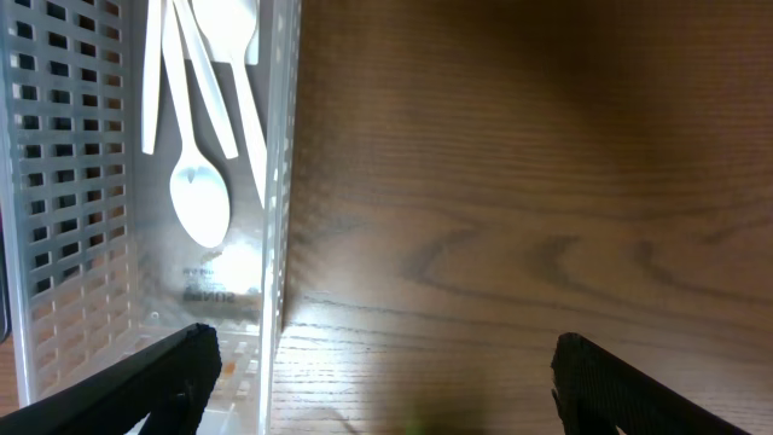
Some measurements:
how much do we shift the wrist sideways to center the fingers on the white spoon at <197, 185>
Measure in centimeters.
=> 12.3 cm left.
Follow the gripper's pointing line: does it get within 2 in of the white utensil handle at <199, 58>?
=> No.
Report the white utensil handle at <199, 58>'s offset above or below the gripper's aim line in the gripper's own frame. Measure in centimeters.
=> 5.9 cm up.
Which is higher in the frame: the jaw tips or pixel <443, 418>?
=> The jaw tips.
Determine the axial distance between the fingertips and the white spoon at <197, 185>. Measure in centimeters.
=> 17.0 cm.
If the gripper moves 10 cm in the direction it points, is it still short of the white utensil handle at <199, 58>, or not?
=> Yes.
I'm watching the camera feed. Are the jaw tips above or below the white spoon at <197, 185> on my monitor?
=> Below.
